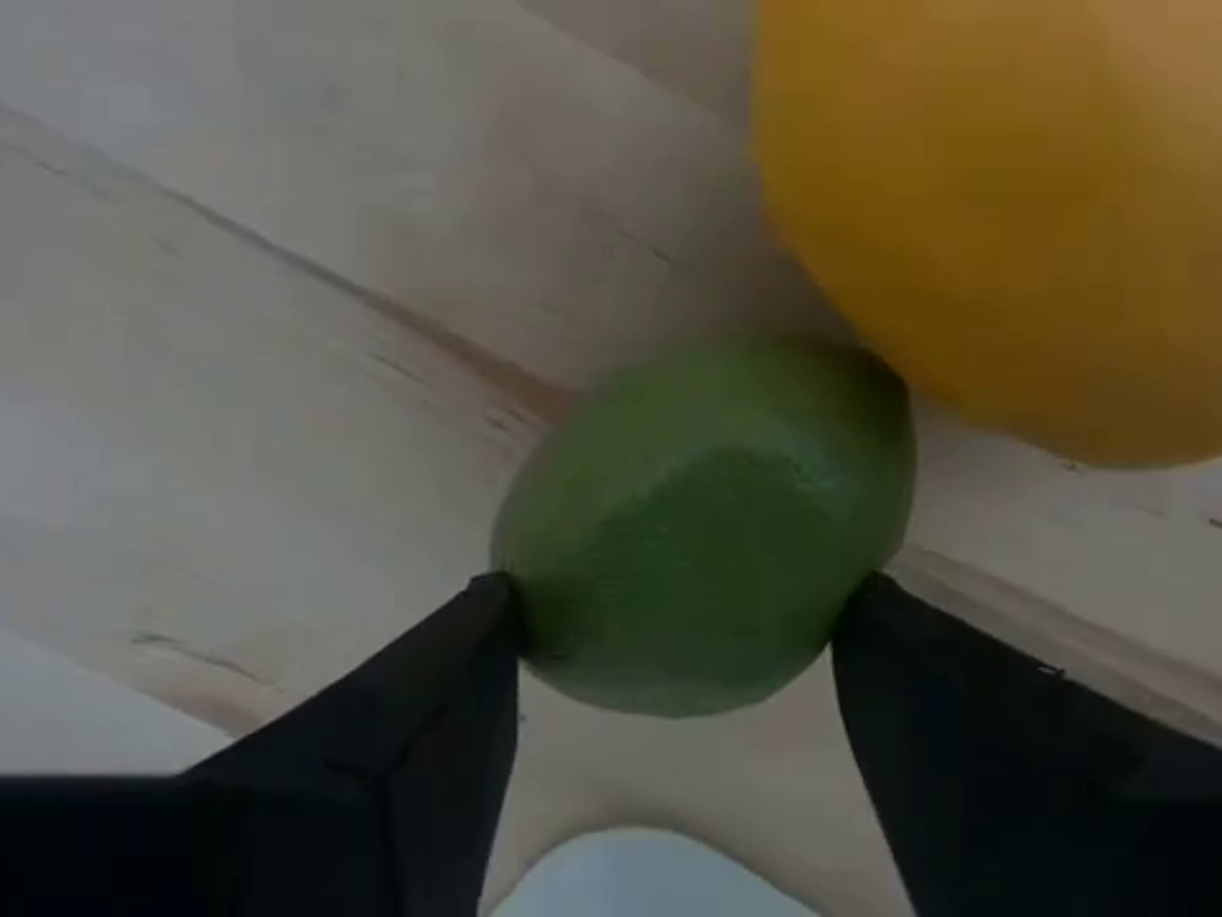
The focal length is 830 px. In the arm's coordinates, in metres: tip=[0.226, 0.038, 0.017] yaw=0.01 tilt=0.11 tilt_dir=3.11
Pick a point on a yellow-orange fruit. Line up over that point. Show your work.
Yellow-orange fruit: pixel (1083, 205)
Where the gripper would land: (688, 605)
Offset right in the image: about 0.032 m
Offset up in the image: about 0.052 m
Image right, in the arm's axes = (cos(yaw), sin(yaw)) = (cos(0.01), sin(0.01)) = (1.000, 0.010)
Image up, in the arm's axes = (-sin(yaw), cos(yaw)) = (-0.010, 1.000)
Move = offset right * image right + offset up * image up = 0.032 * (1.000, 0.010) + 0.052 * (-0.010, 1.000) = (0.031, 0.052) m
New position = tip + move = (0.226, 0.038) + (0.031, 0.052) = (0.257, 0.090) m
Distance to move = sqrt(0.031^2 + 0.052^2) = 0.061 m
Lined up before moving (within 0.02 m)? 0.061 >= 0.02, so no
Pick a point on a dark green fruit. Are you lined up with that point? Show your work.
Dark green fruit: pixel (706, 523)
Where the gripper would land: (688, 605)
Offset right in the image: about 0.001 m
Offset up in the image: about 0.016 m
Image right, in the arm's axes = (cos(yaw), sin(yaw)) = (cos(0.01), sin(0.01)) = (1.000, 0.010)
Image up, in the arm's axes = (-sin(yaw), cos(yaw)) = (-0.010, 1.000)
Move = offset right * image right + offset up * image up = 0.001 * (1.000, 0.010) + 0.016 * (-0.010, 1.000) = (0.001, 0.016) m
New position = tip + move = (0.226, 0.038) + (0.001, 0.016) = (0.227, 0.054) m
Distance to move = sqrt(0.001^2 + 0.016^2) = 0.016 m
Lined up (within 0.02 m)? 0.016 < 0.02, so yes
